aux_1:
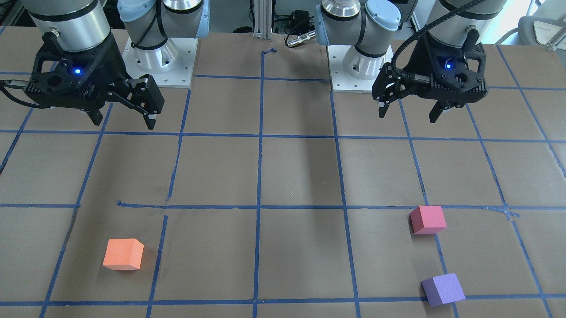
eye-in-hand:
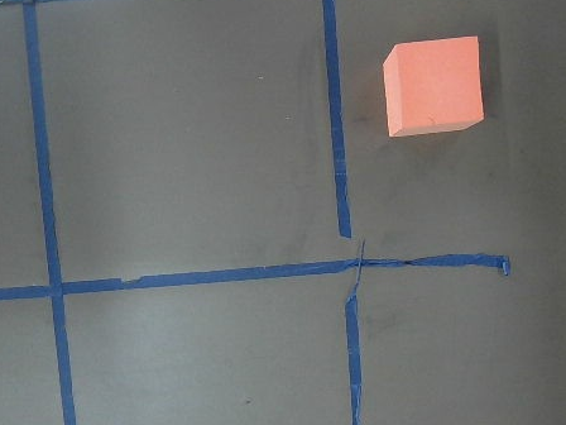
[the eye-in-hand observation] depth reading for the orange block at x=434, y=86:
43 centimeters.
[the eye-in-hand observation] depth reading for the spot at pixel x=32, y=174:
50 centimeters.
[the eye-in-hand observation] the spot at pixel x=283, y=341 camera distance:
49 centimeters.
